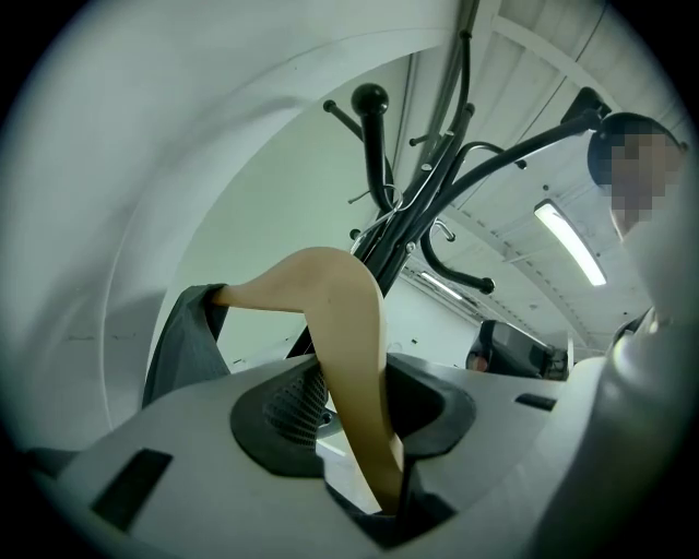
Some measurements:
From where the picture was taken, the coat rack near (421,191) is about 158 mm away.
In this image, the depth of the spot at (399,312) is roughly 4246 mm.
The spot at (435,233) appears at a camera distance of 2437 mm.
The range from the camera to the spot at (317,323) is 95 mm.
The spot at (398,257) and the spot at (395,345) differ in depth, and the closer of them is the spot at (398,257).
